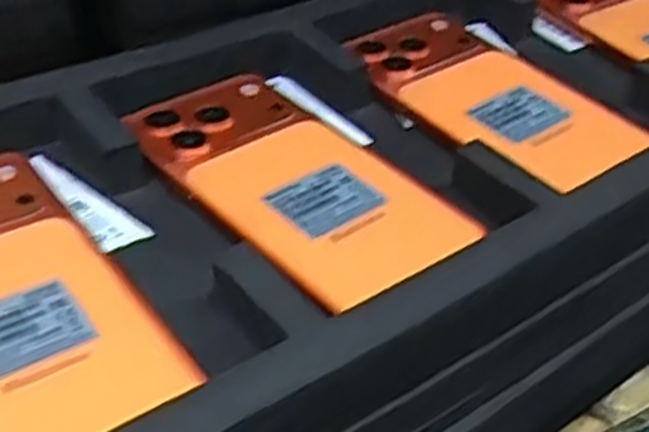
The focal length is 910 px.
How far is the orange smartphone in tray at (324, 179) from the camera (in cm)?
38.3
